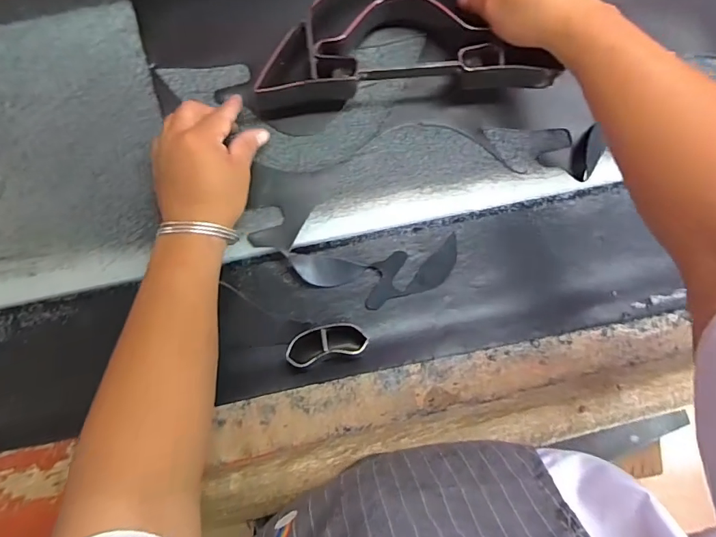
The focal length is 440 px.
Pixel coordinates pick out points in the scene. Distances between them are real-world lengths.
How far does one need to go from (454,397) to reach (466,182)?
0.713 feet

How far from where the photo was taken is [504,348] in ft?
1.500

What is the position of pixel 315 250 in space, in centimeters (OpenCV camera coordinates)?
(-4.4, -1.9, 46.3)

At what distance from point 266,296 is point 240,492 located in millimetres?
183

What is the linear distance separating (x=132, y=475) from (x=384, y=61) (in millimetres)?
410

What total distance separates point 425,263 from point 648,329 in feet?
0.795

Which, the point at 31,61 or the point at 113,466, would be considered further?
the point at 31,61

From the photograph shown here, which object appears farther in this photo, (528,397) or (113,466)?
(528,397)

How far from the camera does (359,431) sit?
439mm

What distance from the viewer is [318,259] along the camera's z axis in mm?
441

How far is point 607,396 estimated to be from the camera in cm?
42.6

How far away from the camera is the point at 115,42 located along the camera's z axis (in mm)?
419

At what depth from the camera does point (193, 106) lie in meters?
0.373

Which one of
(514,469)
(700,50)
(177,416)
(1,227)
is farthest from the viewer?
(700,50)

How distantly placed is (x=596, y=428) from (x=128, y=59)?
56.4 cm

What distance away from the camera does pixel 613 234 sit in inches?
18.88

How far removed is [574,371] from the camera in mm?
464

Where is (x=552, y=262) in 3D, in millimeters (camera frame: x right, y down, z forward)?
(206, -6, 476)

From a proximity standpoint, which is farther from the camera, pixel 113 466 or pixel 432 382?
pixel 432 382

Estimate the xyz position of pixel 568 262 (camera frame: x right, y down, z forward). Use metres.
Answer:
(0.224, -0.006, 0.478)

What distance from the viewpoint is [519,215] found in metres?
0.480

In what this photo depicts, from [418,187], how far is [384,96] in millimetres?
96

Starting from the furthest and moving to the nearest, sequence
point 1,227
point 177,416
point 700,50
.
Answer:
1. point 700,50
2. point 1,227
3. point 177,416
